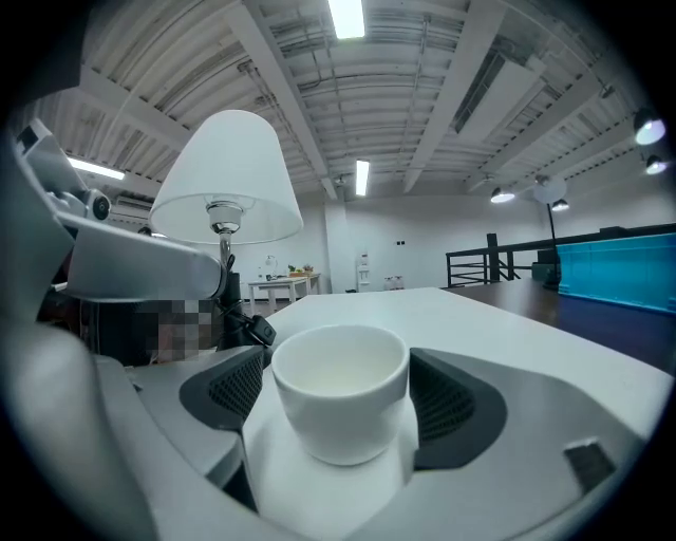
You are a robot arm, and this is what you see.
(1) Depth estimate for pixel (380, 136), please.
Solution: About 2.05 m.
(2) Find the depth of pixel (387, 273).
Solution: About 3.66 m.
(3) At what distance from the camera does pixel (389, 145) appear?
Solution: About 2.25 m.
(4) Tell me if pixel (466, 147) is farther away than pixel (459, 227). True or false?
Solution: False.
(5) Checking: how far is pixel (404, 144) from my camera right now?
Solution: About 2.17 m.
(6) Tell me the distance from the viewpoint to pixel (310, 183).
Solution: About 3.41 m.
